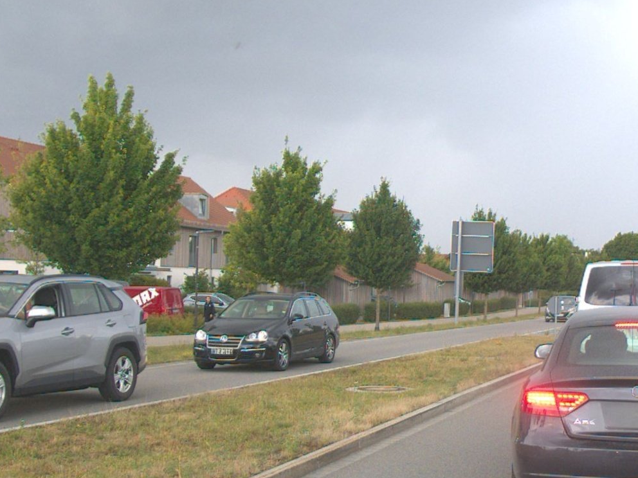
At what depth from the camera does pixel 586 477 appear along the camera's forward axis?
597 cm

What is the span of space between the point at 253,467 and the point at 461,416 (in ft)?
15.4

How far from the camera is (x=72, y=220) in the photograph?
86.7ft

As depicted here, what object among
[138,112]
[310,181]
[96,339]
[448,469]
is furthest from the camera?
[310,181]

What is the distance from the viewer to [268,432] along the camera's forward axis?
1055cm

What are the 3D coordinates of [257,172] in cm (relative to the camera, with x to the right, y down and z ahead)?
(-229, -239, 3963)

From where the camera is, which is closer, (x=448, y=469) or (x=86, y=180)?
(x=448, y=469)

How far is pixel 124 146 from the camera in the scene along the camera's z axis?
1105 inches

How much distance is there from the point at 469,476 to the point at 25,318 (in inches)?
249

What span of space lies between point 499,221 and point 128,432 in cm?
6359

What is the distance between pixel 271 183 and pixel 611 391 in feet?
109

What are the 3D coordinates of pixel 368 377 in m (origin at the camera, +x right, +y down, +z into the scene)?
(0.83, 2.23, 17.43)

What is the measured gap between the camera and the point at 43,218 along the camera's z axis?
27.2 meters

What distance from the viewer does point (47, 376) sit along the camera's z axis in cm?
1282

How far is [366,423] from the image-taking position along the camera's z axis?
35.8 ft

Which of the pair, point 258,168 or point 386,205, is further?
point 386,205

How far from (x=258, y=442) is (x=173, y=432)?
1.28m

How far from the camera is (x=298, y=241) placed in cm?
3797

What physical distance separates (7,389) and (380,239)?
38.5m

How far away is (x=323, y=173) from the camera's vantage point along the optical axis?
39.8 metres

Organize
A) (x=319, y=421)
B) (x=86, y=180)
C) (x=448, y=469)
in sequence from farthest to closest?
(x=86, y=180) > (x=319, y=421) > (x=448, y=469)

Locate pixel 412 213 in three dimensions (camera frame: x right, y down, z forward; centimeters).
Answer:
(460, -121, 5092)

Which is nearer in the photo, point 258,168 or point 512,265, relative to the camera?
point 258,168
